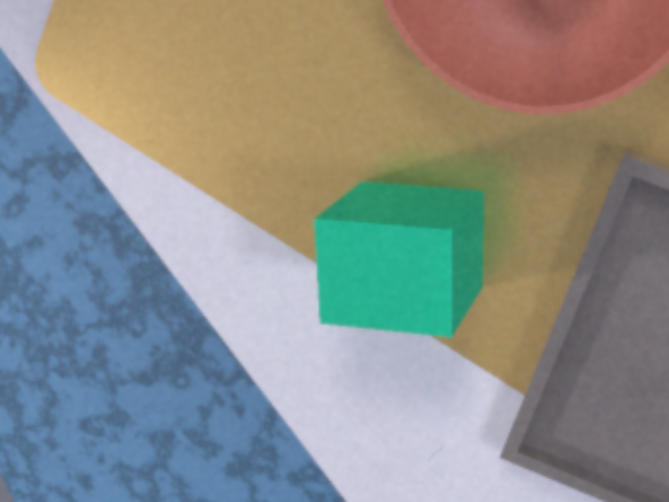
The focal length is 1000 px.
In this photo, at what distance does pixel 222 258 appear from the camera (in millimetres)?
465

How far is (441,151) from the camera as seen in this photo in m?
0.410

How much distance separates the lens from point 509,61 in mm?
374

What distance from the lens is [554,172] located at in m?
0.395

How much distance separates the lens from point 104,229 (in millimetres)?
1371

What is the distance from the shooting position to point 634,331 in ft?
1.316

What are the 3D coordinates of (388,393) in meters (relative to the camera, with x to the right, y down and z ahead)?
(0.025, 0.065, 0.458)

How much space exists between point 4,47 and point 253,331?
0.164m

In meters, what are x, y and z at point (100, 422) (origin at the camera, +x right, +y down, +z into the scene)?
(-0.334, 0.249, 1.486)

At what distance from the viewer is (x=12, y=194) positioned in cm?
140.3

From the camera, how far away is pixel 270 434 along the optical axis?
4.556 ft

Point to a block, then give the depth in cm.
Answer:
(400, 258), 37.2 cm
